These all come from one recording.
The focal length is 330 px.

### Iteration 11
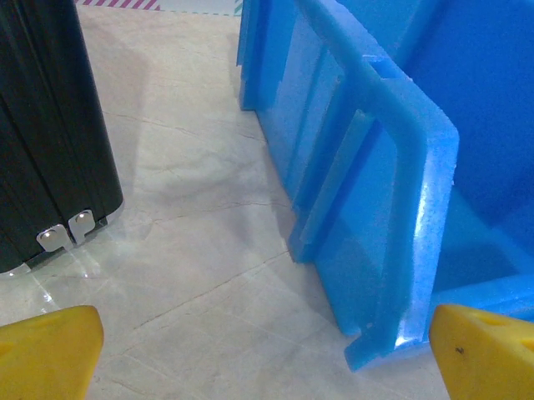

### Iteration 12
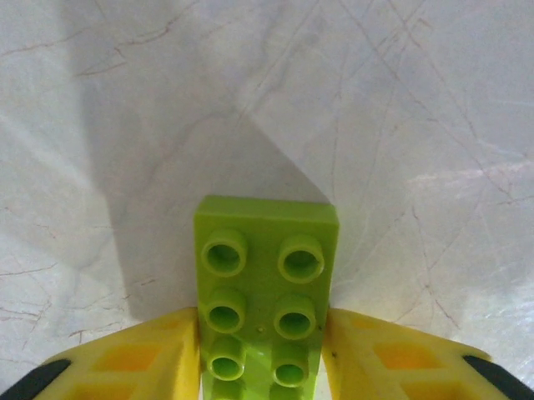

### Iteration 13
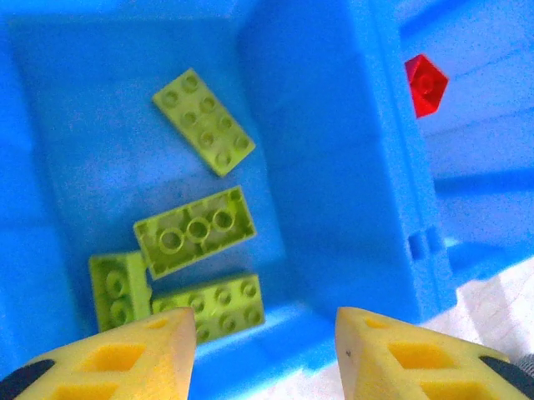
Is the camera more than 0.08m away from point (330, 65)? Yes
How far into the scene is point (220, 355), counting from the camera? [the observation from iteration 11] 0.144m
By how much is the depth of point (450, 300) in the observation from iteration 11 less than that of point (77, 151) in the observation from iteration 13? 0.065m
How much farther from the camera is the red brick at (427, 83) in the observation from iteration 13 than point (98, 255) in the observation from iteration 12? 0.147m
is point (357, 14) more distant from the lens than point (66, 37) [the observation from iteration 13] No
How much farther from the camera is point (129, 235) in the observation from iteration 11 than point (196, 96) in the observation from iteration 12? 0.105m
